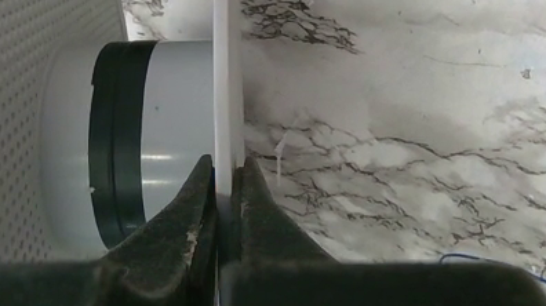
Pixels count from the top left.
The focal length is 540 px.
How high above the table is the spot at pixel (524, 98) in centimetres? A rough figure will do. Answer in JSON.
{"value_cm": 0}
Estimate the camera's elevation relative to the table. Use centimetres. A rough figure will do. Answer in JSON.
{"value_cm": 28}
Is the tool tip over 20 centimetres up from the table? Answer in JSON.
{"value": false}
